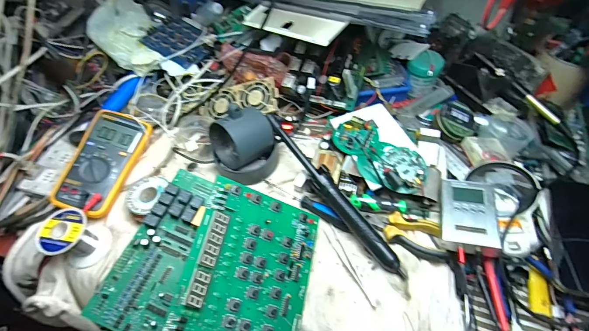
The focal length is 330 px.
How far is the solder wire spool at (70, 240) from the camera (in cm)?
47.6
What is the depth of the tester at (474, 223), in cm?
45.7
